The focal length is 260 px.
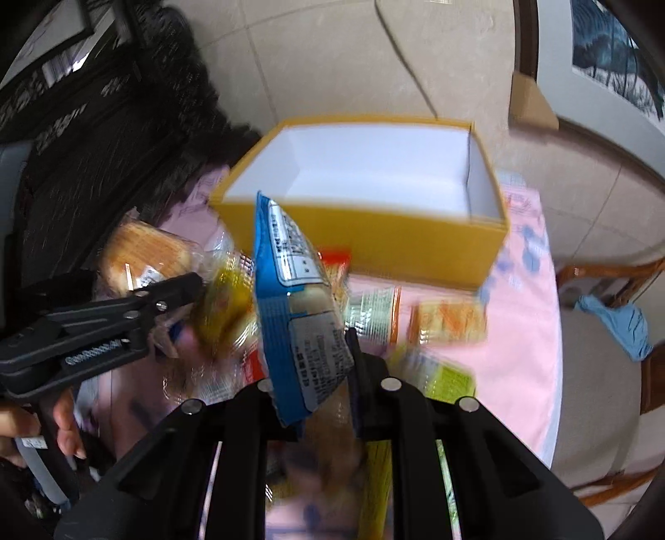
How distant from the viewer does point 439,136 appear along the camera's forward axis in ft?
1.061

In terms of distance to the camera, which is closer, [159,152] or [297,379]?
[297,379]

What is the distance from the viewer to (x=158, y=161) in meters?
0.422

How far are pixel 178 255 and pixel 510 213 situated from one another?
437 millimetres

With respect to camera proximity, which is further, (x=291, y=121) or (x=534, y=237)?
(x=291, y=121)

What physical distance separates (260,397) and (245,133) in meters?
0.508

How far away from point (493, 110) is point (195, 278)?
19.55 inches

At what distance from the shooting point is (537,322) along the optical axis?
0.226 meters

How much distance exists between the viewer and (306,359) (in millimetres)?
69

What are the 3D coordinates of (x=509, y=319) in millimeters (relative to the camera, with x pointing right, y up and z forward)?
(209, -54, 240)

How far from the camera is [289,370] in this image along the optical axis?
0.065 metres

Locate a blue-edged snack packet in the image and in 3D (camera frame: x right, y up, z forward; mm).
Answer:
(295, 308), at (-9, -10, 70)

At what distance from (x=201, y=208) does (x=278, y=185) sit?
0.647 feet

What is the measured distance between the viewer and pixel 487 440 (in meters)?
0.050

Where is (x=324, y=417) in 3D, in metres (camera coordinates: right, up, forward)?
(-0.004, -0.124, 0.194)

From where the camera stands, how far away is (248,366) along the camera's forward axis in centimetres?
25.3

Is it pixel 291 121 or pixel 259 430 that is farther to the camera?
pixel 291 121

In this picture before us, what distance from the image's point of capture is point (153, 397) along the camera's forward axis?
0.256 meters
